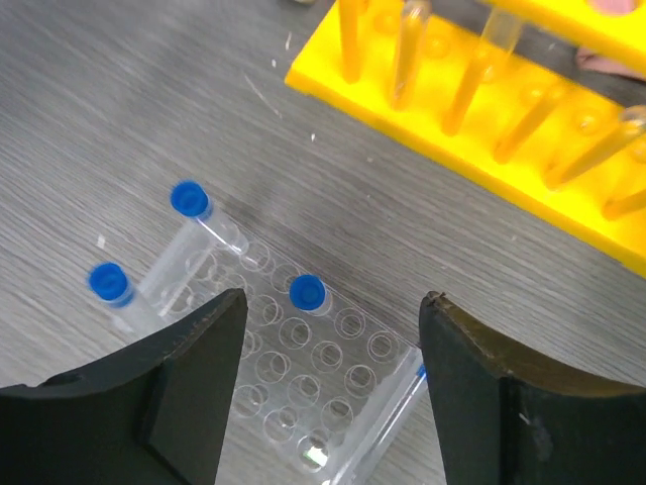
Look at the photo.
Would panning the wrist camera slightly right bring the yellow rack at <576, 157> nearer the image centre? Yes
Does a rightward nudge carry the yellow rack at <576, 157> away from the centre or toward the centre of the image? Away from the centre
